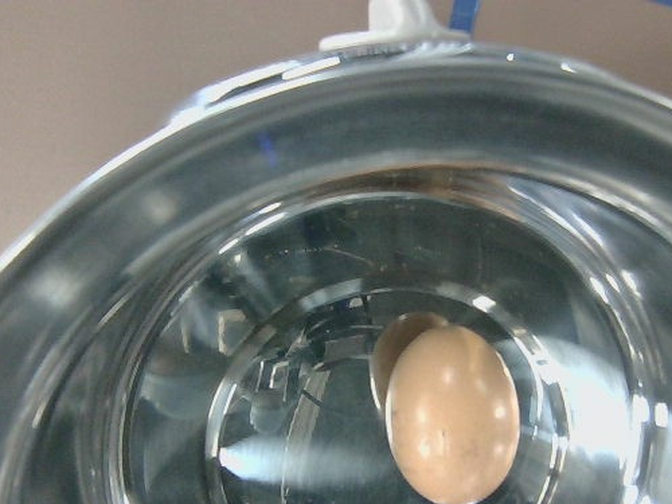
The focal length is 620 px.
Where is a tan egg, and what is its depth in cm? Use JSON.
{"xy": [453, 415], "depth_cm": 19.6}
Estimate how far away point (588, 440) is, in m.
0.239
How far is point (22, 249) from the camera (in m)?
0.111
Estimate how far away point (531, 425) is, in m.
0.243
